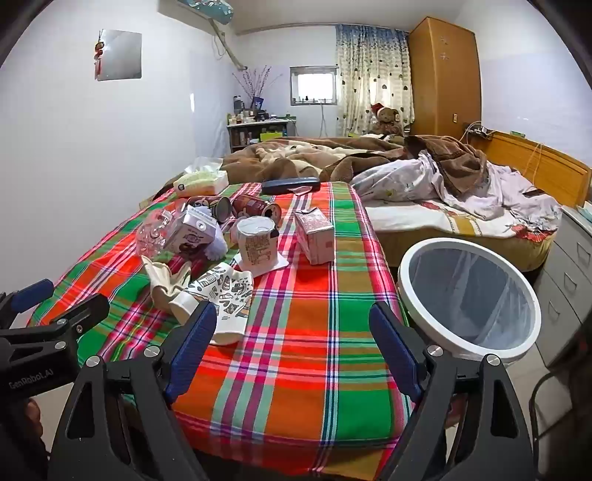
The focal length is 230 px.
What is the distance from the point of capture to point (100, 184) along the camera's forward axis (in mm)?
918

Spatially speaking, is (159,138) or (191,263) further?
(159,138)

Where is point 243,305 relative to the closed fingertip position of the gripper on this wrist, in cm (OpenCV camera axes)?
(-4.6, 2.0, 8.2)

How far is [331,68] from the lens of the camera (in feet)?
6.850

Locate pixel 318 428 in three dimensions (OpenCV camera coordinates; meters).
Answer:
(0.021, 0.132, 0.125)

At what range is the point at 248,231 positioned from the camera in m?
0.266

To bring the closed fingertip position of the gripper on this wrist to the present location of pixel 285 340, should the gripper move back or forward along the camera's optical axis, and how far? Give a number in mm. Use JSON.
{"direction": "forward", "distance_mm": 69}

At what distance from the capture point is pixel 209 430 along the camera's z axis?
121 millimetres

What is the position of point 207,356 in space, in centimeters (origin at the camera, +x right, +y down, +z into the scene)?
(-7.6, 10.1, 18.2)

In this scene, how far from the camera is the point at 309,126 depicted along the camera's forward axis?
8.201ft

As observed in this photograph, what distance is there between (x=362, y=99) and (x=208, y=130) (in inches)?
68.64

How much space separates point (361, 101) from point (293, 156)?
1933mm

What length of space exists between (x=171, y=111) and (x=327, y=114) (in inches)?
70.39

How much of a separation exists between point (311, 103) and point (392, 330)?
2884mm

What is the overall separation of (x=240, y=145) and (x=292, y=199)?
7.401ft

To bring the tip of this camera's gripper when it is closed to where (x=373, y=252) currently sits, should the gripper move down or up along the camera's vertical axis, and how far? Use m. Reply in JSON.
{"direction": "up", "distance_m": 0.027}

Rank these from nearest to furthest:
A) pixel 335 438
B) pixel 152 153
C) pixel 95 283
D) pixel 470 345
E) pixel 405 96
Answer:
pixel 335 438 → pixel 470 345 → pixel 95 283 → pixel 152 153 → pixel 405 96

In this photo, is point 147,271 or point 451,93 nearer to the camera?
point 147,271

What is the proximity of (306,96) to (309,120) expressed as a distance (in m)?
0.330

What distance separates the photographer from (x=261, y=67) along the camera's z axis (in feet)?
7.074

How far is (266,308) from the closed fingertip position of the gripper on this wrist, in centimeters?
11.4

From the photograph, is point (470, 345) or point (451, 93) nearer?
point (470, 345)

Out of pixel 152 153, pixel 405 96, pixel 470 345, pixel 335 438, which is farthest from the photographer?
pixel 405 96

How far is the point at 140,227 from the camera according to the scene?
29.8 centimetres

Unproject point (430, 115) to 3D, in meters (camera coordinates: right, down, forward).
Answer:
(1.343, -1.247, 1.609)

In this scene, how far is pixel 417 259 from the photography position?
0.992 ft

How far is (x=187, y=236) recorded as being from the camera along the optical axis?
10.96 inches
